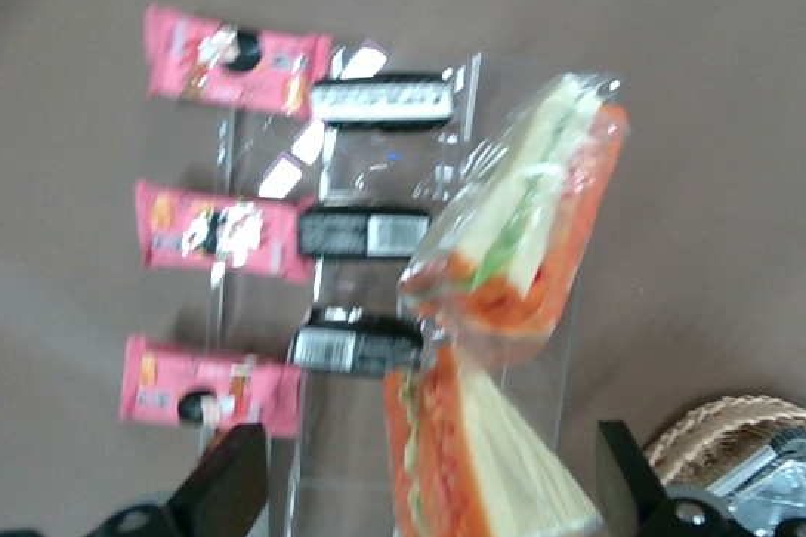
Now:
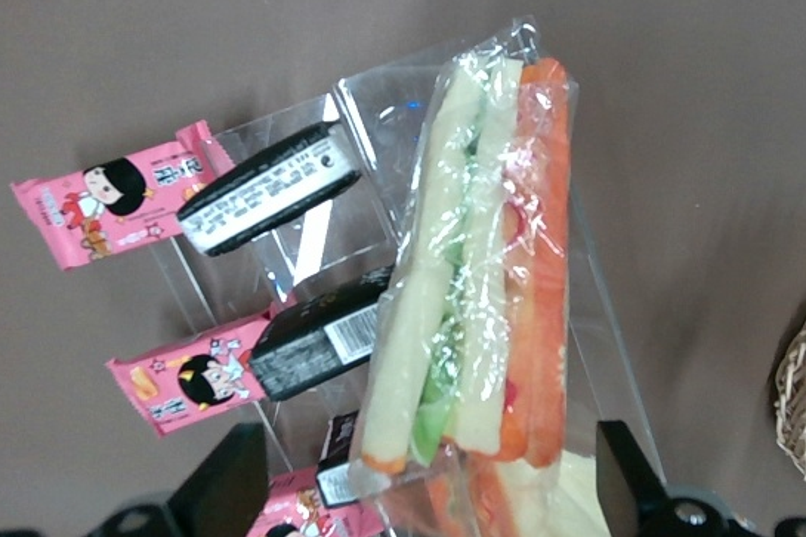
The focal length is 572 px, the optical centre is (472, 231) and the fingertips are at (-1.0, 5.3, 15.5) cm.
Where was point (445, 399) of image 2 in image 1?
[507, 250]
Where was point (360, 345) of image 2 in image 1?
[387, 244]
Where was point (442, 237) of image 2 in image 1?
[530, 166]
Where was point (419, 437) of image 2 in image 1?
[486, 260]
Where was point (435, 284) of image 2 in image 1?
[520, 187]
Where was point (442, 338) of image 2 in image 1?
[514, 218]
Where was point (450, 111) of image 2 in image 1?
[552, 103]
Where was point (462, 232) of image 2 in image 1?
[542, 170]
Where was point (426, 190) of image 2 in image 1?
[527, 137]
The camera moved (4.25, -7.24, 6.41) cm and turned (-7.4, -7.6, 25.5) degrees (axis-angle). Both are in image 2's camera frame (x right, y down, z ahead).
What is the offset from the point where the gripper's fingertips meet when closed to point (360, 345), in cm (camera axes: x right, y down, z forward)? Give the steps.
Match in image 1: (387, 244)
Lens distortion: small
With the camera's turn undone = (387, 244) rotated by (7.4, 7.6, -25.5) degrees = (459, 191)
Shift in y = 191 - 345 = -154 px
Pixels from centre = 191 - 231 = -40 px
Depth = (focal length * move down - pixels from centre * move ahead) / shift = (572 * (-7.24) - (-40) * 6.41) / (-154) = (-4141.28 - (-256.4)) / (-154) = -3884.88 / (-154) = 25.2 cm
Right of the camera = (x - centre x) * depth / focal length = (360 - 472) * 25.2 / 572 = -4.9 cm
Down from the camera = (y - centre y) * depth / focal length = (345 - 231) * 25.2 / 572 = 5.0 cm
From the fingertips = (right, down, depth) - fingertips = (-4.9, 5.0, 25.2) - (-1.0, 5.3, 15.5) = (-3.9, -0.3, 9.7) cm
Between the fingers? no
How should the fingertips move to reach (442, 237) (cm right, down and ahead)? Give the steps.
Match in image 1: (530, 166)
Lens distortion: small
With the camera's turn undone = (530, 166) rotated by (7.4, 7.6, -25.5) degrees = (556, 53)
Shift in y = 53 - 237 = -184 px
Pixels from centre = 53 - 231 = -178 px
Depth = (focal length * move down - pixels from centre * move ahead) / shift = (572 * (-7.24) - (-178) * 6.41) / (-184) = (-4141.28 - (-1140.98)) / (-184) = -3000.3 / (-184) = 16.3 cm
Right of the camera = (x - centre x) * depth / focal length = (442 - 472) * 16.3 / 572 = -0.9 cm
Down from the camera = (y - centre y) * depth / focal length = (237 - 231) * 16.3 / 572 = 0.2 cm
From the fingertips = (right, down, depth) - fingertips = (-0.9, 0.2, 16.3) - (-1.0, 5.3, 15.5) = (0.1, -5.1, 0.8) cm
Between the fingers? no
